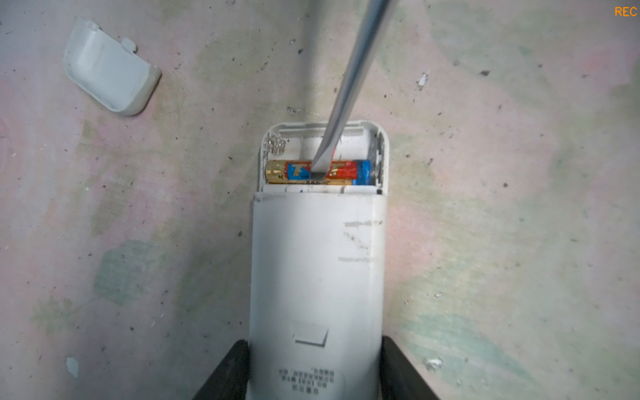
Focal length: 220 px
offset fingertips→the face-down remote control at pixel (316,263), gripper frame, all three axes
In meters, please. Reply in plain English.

About 0.003 metres to the right, 0.036 metres up and 0.006 metres forward.

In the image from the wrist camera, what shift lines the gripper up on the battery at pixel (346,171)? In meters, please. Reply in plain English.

0.015 metres to the right and 0.064 metres up to line up with the battery at pixel (346,171).

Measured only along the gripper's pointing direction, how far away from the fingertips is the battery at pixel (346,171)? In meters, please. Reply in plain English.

0.024 metres forward.

